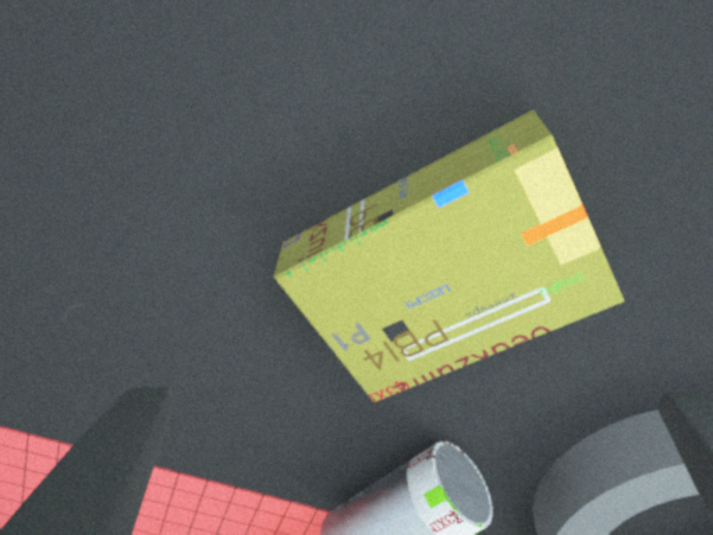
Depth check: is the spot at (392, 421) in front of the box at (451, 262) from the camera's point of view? no
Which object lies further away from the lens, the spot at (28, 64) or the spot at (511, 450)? the spot at (511, 450)
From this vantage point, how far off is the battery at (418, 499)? approximately 203 mm
